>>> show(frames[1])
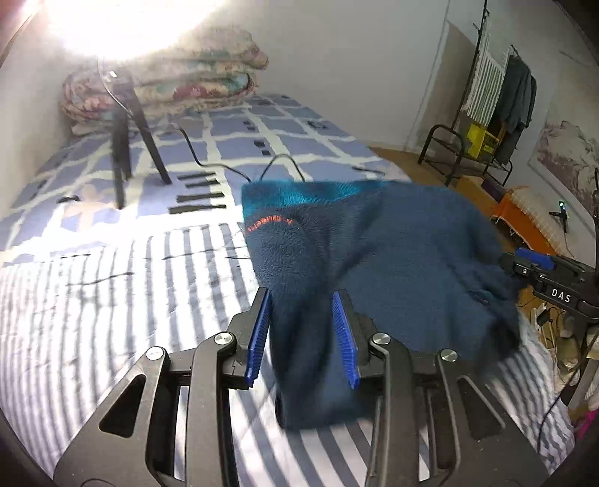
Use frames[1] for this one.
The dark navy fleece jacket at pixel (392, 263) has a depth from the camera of 6.5 inches.
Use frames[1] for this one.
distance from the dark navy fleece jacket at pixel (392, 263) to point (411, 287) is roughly 1.0 inches
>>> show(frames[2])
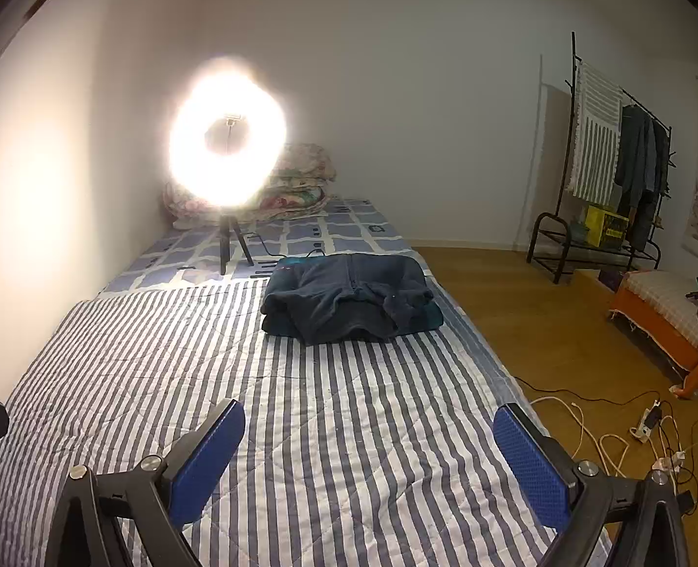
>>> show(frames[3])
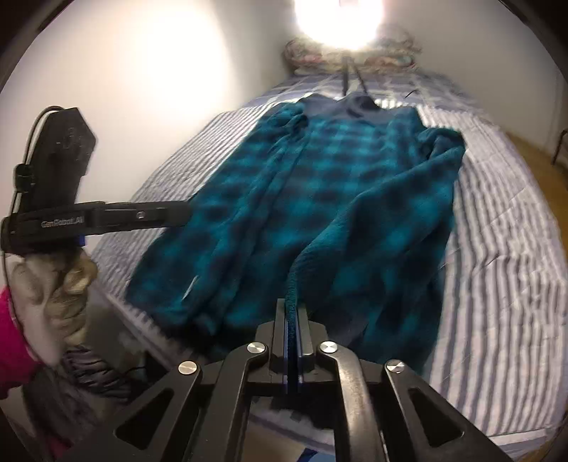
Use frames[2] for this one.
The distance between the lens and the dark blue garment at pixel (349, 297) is 20.0 inches.
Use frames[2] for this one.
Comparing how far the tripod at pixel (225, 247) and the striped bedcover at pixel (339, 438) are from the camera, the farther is the tripod.
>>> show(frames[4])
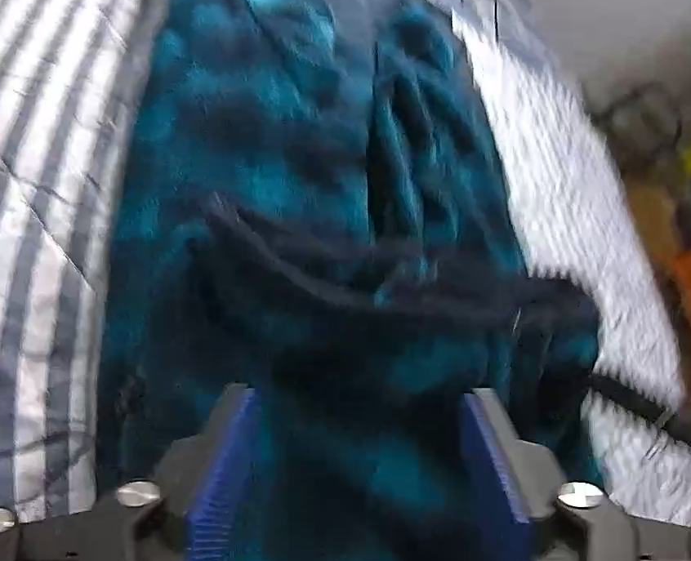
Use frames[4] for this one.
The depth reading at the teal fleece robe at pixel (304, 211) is 9.3 inches.
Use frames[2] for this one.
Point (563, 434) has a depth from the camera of 22.6 inches.
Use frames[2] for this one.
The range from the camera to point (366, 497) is 10.7 inches.
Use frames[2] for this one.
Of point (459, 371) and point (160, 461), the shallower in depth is point (160, 461).
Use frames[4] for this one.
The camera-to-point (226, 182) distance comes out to 8.6 inches.
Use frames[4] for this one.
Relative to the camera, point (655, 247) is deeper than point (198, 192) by 64.5 inches.
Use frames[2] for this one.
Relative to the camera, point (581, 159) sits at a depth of 58.0 inches.
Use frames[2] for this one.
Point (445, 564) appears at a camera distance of 7.7 inches.
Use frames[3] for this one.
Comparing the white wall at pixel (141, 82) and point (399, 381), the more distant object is the white wall at pixel (141, 82).
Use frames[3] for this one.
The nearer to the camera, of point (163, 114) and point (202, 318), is point (202, 318).
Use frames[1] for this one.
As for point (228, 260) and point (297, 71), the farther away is point (297, 71).
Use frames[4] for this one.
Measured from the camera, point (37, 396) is 6.4 inches away.
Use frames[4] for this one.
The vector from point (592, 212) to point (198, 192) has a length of 20.6 inches.
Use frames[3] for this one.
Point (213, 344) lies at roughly 8.0 inches from the camera.
